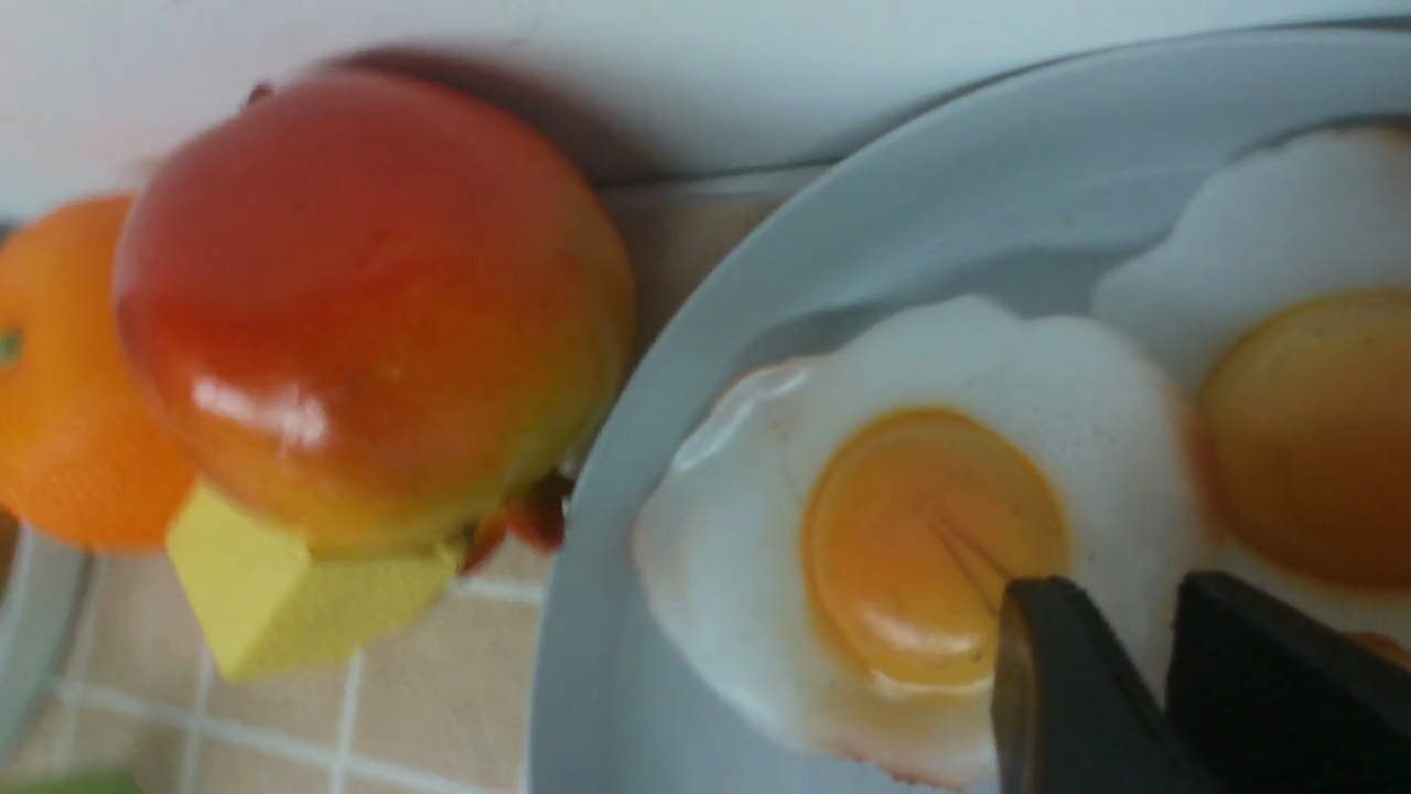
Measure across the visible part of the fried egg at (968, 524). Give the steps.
Actual span ≈ 8.5 cm
Opposite edges: (693, 668), (1190, 409)
Span in the image = √((1190 - 693)² + (668 - 409)²) = 560 px
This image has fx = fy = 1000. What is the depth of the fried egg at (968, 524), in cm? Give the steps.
Depth = focal length × actual span / span in the image = 1000 × 8.5 / 560 = 15.2 cm
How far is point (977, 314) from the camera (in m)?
0.15
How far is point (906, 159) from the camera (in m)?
0.15
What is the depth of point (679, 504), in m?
0.17
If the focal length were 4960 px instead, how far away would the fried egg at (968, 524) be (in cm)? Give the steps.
Depth = focal length × actual span / span in the image = 4960 × 8.5 / 560 = 75.3 cm
